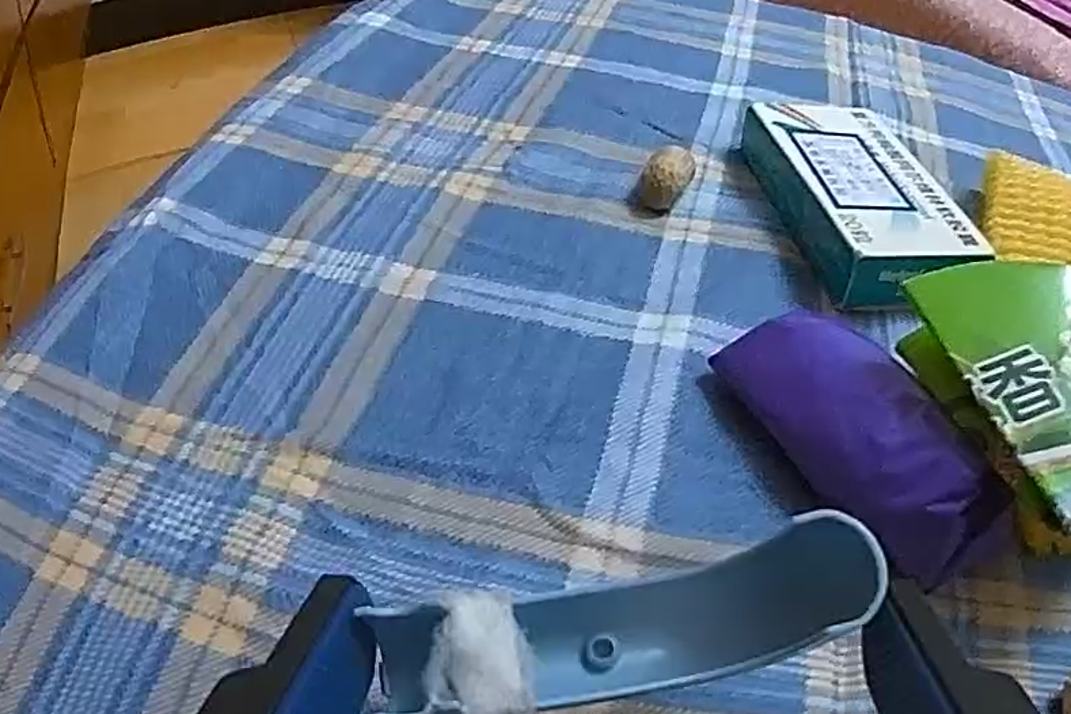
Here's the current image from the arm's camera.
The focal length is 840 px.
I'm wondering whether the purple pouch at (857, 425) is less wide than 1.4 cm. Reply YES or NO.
NO.

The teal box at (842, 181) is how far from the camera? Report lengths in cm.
24.0 cm.

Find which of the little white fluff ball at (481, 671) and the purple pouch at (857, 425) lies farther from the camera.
The purple pouch.

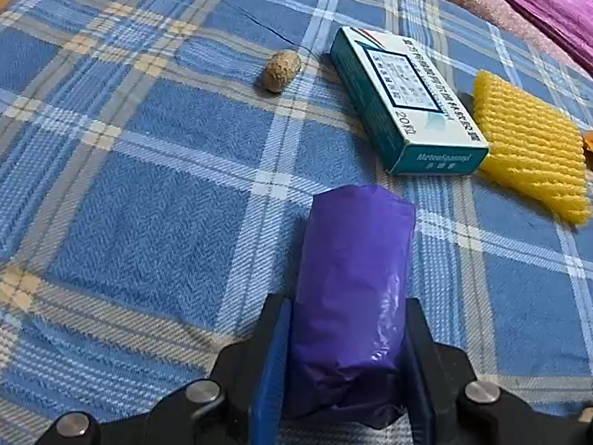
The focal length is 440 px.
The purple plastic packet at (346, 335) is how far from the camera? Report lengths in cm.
10.1 cm.

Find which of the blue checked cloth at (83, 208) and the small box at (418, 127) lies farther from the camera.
The small box.

